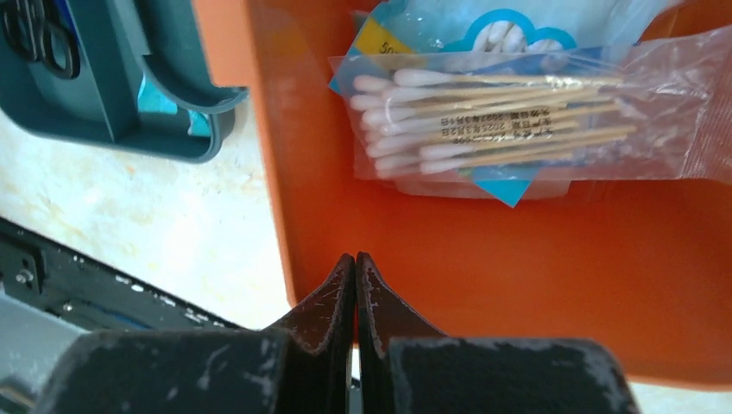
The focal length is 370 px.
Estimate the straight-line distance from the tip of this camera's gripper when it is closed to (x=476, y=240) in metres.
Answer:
0.069

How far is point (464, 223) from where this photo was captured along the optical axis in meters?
0.197

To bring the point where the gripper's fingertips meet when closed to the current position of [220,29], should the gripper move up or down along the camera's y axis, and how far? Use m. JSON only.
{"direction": "up", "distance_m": 0.069}

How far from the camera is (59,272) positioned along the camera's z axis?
1.216ft

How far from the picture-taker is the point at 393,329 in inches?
2.97

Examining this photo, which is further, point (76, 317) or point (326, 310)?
point (76, 317)

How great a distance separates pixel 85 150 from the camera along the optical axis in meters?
0.281

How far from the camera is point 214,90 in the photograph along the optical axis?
0.739 feet

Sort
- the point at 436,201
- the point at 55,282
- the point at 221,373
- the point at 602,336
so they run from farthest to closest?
1. the point at 55,282
2. the point at 436,201
3. the point at 602,336
4. the point at 221,373

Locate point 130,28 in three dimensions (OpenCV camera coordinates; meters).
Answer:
(-0.135, -0.104, 0.211)

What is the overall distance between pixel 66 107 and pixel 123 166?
0.052 m

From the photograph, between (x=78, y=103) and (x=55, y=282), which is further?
(x=55, y=282)

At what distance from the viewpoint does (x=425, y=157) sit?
6.49 inches

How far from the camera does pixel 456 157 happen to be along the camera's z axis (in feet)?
0.541

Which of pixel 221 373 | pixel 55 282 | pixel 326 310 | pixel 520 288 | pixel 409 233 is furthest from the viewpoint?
pixel 55 282

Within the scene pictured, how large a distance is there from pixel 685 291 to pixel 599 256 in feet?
0.108

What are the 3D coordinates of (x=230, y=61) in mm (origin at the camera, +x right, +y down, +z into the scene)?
(-38, -41, 103)

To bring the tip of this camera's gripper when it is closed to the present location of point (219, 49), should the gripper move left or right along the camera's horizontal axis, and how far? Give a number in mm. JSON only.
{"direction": "left", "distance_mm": 36}

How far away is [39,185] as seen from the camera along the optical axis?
0.313m

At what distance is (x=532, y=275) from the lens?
0.163m

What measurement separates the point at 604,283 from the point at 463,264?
58 mm

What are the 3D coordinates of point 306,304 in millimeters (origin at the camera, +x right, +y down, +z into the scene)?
(-15, 23, 91)

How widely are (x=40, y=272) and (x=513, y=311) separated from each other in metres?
0.447

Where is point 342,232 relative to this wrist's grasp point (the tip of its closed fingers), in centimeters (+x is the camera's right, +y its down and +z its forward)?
(-0.7, -1.0, 2.5)

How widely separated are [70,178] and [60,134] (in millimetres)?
74

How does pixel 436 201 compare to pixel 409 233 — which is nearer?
pixel 409 233

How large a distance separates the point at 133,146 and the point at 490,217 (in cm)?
22.4
